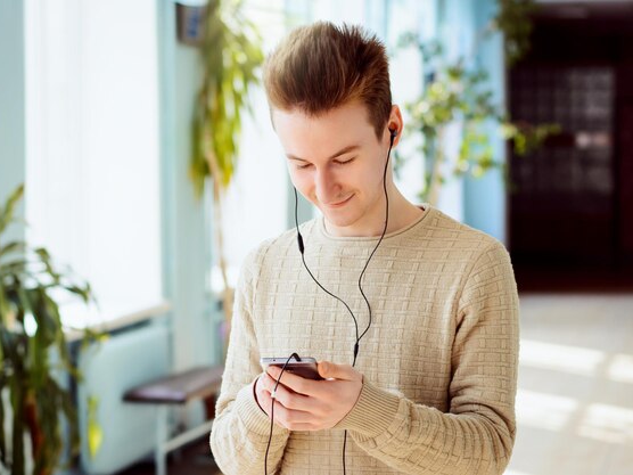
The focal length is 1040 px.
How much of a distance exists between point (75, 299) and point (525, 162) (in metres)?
12.6

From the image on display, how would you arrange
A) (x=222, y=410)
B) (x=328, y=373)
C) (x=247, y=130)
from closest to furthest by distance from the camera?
(x=328, y=373)
(x=222, y=410)
(x=247, y=130)

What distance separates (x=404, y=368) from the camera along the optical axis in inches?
67.6

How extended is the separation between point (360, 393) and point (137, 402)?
410 cm

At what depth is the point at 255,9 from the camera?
697 cm

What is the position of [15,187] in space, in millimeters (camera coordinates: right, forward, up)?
(-1300, 4499, 216)

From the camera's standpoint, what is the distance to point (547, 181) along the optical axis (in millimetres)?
17194

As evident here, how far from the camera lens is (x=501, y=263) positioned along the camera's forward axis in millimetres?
1706

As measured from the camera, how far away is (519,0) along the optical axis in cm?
1186

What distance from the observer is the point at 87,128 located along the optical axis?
231 inches

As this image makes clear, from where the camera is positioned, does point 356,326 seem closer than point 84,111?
Yes

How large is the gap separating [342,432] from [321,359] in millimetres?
126

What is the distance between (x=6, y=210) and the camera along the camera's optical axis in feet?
13.2

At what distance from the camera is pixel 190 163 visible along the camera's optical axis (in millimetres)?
6223

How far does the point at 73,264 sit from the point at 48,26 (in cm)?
129

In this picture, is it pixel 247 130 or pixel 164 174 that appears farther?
pixel 247 130

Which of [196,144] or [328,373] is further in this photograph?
[196,144]

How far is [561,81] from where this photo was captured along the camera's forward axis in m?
16.9

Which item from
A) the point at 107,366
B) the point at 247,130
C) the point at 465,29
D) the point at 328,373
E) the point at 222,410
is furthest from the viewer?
the point at 465,29

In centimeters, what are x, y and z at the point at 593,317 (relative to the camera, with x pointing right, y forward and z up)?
(307, 1159, -88)

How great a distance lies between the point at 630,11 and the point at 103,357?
12.2 m

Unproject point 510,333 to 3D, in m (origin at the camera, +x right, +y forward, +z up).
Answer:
(0.31, 1.67, -0.15)

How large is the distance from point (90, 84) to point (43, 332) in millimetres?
2442
